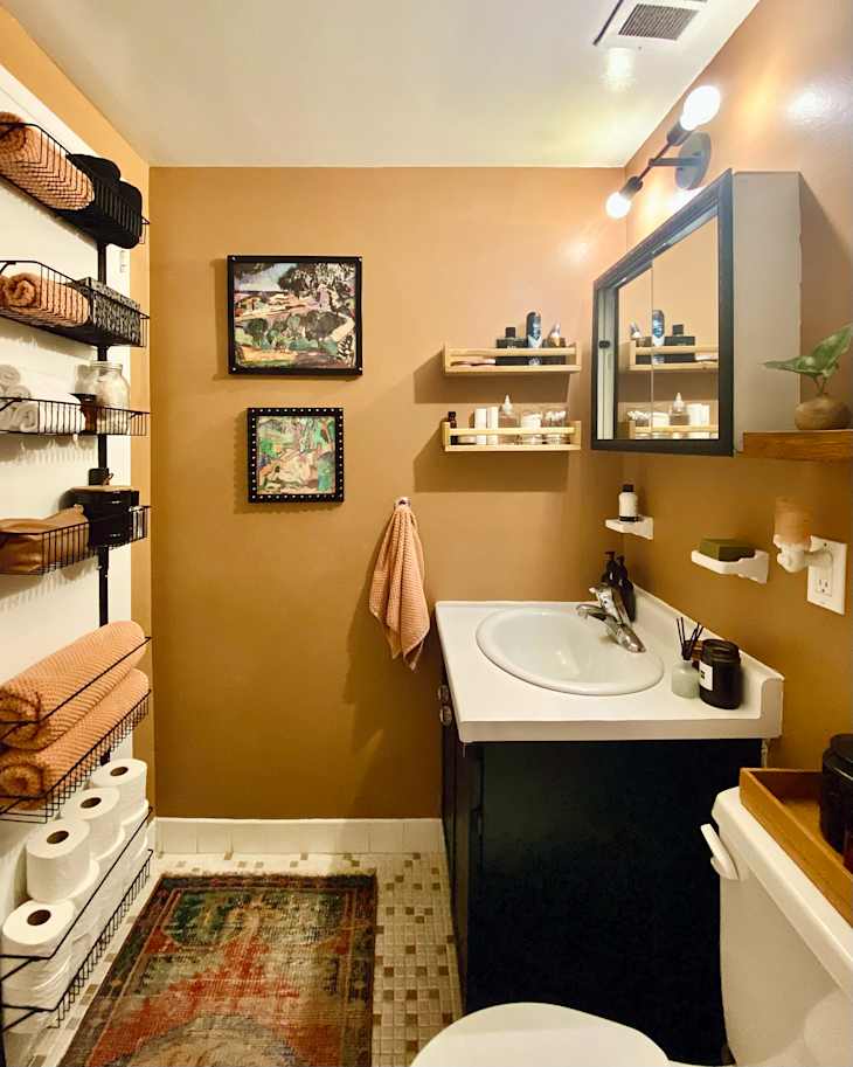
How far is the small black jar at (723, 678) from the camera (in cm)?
145.1
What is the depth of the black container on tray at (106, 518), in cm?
175.5
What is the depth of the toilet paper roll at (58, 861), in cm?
155.3
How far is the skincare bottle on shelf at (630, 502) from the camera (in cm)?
209.4
